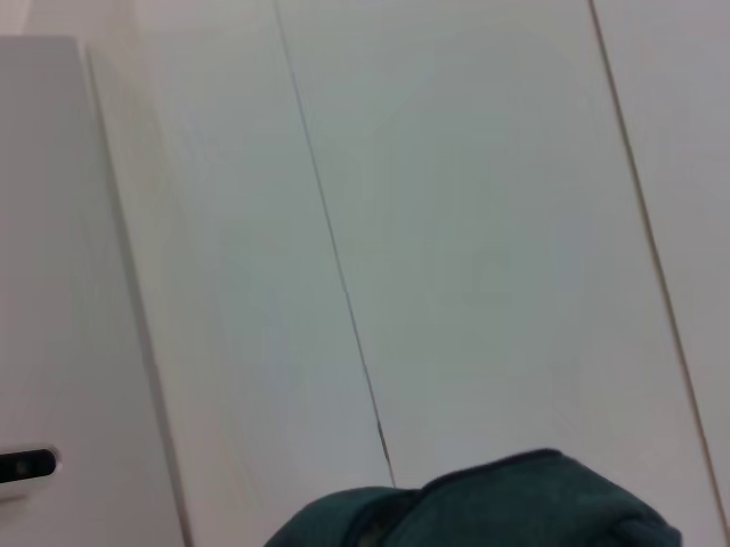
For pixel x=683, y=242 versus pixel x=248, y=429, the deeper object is pixel x=248, y=429.
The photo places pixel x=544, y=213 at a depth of 50.7 centimeters.
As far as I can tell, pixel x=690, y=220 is 42.7 centimeters from the camera.
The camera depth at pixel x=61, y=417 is 121.2 centimeters.
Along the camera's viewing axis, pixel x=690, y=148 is 42.1 centimeters out.
